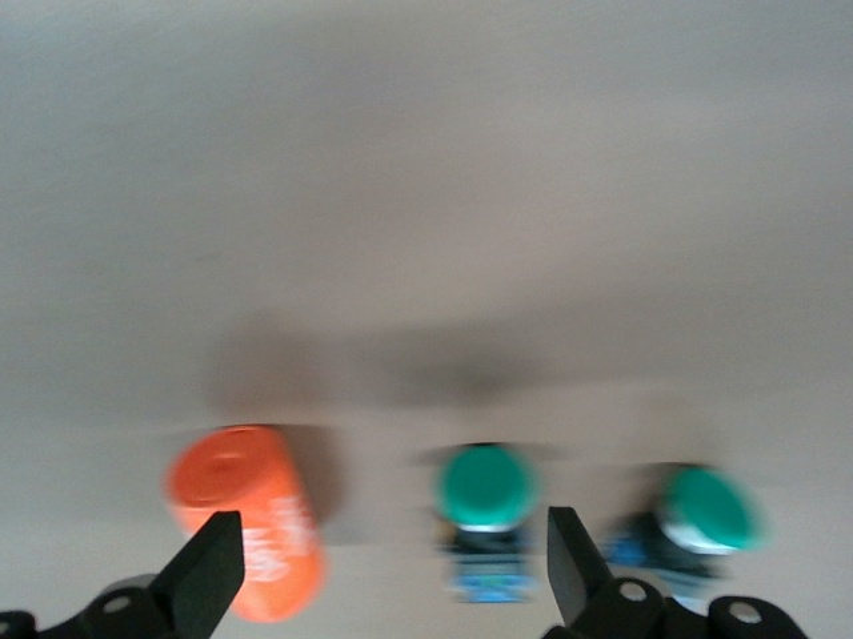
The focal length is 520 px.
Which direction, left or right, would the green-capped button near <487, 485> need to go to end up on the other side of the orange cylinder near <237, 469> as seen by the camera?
left
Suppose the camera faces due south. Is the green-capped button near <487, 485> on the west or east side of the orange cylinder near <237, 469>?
west
